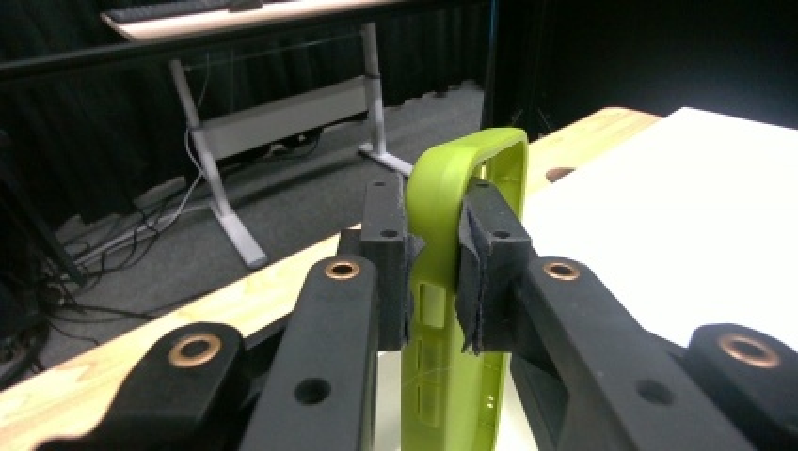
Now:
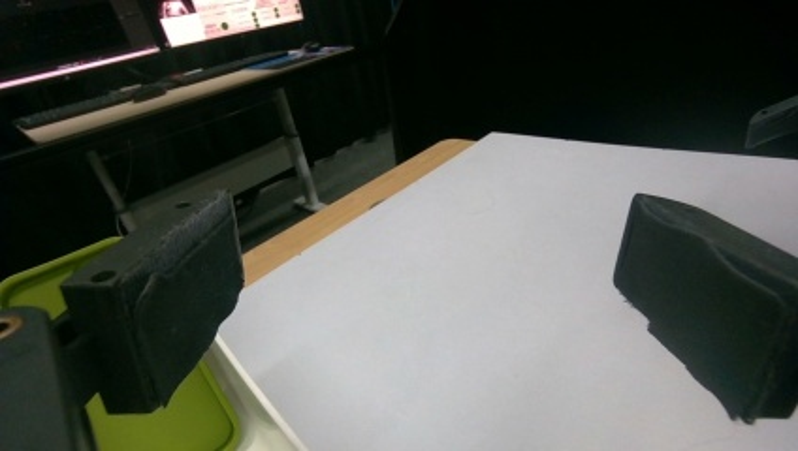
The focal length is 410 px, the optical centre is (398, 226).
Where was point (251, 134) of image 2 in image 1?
[327, 68]
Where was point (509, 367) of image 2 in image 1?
out of view
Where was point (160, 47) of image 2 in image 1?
out of view
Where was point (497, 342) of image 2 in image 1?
out of view
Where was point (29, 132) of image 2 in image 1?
[123, 27]
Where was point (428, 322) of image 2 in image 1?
hidden
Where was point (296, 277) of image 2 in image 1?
hidden
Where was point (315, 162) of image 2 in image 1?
[382, 109]
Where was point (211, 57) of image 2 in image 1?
out of view
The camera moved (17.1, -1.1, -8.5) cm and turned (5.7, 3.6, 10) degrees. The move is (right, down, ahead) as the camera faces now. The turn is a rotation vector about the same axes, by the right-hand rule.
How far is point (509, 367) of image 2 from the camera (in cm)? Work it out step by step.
In image 1: out of view, so can't triangulate
Depth by eye ≈ 28.2 cm
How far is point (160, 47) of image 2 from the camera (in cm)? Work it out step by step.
In image 1: out of view, so can't triangulate
Depth by eye ≈ 143.7 cm
